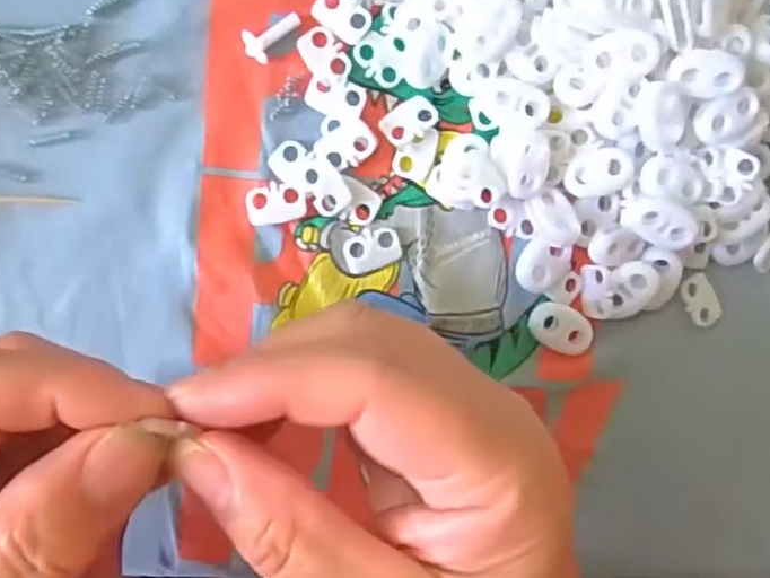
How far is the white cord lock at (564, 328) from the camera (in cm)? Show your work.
Endpoints: (528, 328), (593, 328)
Actual size ≈ 2.2 cm
Apparent size = 593 - 528 = 65 px
Focal length ≈ 760 px
Depth = focal length * actual size / apparent size = 760 * 2.2 / 65 = 25.7 cm
